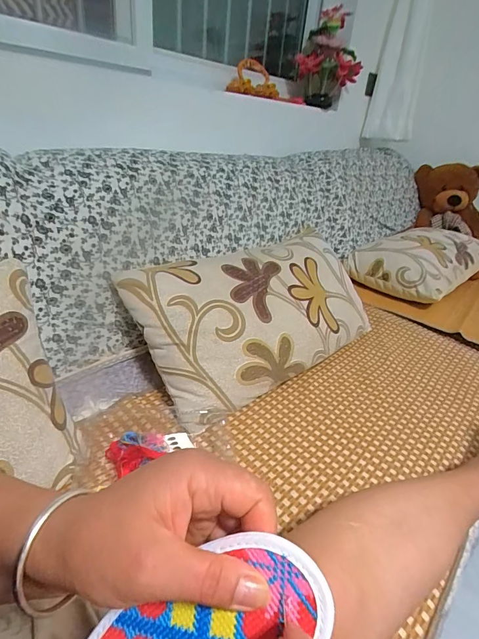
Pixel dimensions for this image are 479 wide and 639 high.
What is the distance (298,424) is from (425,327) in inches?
26.67

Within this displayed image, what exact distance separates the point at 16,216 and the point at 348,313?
74.2 cm

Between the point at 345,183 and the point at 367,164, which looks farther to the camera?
the point at 367,164

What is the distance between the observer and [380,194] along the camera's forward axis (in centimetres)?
154.6

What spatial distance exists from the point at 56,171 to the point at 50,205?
0.100 meters

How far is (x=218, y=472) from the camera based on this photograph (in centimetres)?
19.7

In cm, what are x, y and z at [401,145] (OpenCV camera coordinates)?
(80.9, -86.8, 183.2)

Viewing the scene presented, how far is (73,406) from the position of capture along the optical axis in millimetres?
683

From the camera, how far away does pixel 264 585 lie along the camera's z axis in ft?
0.582

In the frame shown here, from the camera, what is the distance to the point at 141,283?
696 mm

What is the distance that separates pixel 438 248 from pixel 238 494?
1.420 meters

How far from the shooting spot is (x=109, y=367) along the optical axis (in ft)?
2.453

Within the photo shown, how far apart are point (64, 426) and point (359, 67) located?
69.73 inches

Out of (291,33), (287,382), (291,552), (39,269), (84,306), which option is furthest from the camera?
(291,33)

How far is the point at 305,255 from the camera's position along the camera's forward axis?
3.115 feet

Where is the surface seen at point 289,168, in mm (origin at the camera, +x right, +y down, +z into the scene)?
(166, -497, 1213)

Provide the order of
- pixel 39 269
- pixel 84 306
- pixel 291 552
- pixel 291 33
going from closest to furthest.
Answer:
1. pixel 291 552
2. pixel 39 269
3. pixel 84 306
4. pixel 291 33

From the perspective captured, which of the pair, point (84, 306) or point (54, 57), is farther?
point (54, 57)

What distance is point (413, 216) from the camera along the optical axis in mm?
1802

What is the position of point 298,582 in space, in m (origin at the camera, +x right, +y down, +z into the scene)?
(0.028, 0.126, 0.176)

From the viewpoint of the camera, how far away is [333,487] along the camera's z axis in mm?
592

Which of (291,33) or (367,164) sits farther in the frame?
(291,33)

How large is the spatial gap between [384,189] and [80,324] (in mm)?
1404
